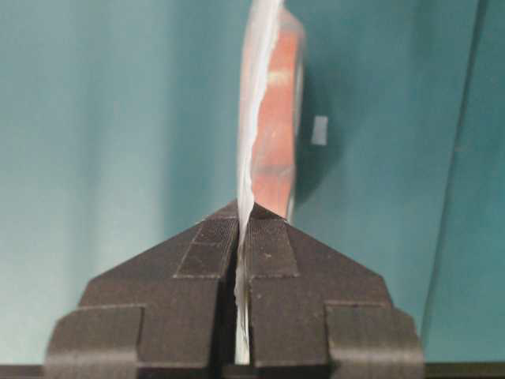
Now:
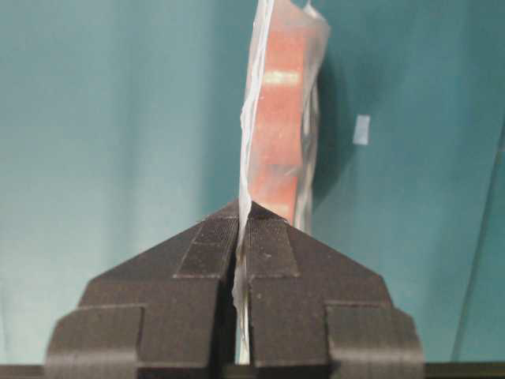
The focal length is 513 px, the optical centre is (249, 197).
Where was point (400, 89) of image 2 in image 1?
[357, 91]
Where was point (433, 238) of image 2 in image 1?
[393, 238]
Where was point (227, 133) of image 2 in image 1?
[187, 135]
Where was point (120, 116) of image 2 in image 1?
[80, 118]
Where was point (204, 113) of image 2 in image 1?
[164, 115]
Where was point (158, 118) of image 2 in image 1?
[118, 119]
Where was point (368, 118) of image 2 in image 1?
[325, 118]
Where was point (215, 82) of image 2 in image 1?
[174, 84]
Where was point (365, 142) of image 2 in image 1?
[324, 143]
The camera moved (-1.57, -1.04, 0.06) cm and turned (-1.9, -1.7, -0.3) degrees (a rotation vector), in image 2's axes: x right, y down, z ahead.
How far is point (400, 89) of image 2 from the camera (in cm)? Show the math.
Match in image 1: (357, 91)
Lens distortion: small
Without the rotation = (357, 91) rotated by (1.9, 1.7, 0.3) degrees = (374, 73)
Parallax in x = 374 - 400 = -26 px
Pixels from centre = 374 - 249 = 125 px
Depth = (focal length × move right - pixels from centre × move ahead) / parallax = (513 × (-1.57) - 125 × 0.06) / (-26) = (-805.41 - 7.5) / (-26) = -812.91 / (-26) = 31.3 cm
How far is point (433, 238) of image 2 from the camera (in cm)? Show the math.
Match in image 1: (393, 238)
Lens distortion: small
Without the rotation = (393, 238) rotated by (1.9, 1.7, 0.3) degrees = (409, 222)
Parallax in x = 409 - 433 = -24 px
Pixels from centre = 409 - 249 = 160 px
Depth = (focal length × move right - pixels from centre × move ahead) / parallax = (513 × (-1.57) - 160 × 0.06) / (-24) = (-805.41 - 9.6) / (-24) = -815.01 / (-24) = 34.0 cm
